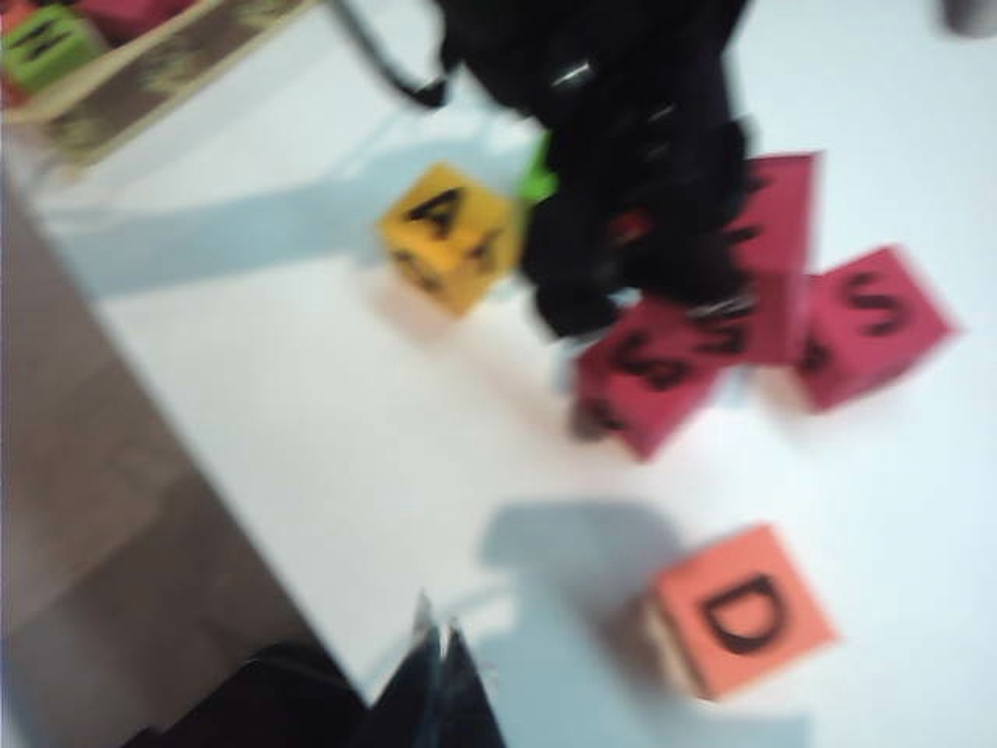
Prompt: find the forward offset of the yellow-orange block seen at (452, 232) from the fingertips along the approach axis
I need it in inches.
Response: Roughly 10.7in ahead of the tips.

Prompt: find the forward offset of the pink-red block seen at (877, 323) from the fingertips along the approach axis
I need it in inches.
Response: Roughly 8.4in ahead of the tips.

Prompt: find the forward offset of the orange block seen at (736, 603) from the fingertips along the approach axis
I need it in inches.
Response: Roughly 4.9in ahead of the tips.

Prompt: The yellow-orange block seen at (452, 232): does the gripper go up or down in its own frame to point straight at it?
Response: You'd move down.

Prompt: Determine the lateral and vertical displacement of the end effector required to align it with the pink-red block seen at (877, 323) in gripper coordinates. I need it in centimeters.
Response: It's 16.4cm right and 6.0cm down in the gripper's frame.

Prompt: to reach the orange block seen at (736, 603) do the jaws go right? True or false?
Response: true

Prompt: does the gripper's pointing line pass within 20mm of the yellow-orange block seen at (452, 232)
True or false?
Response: false

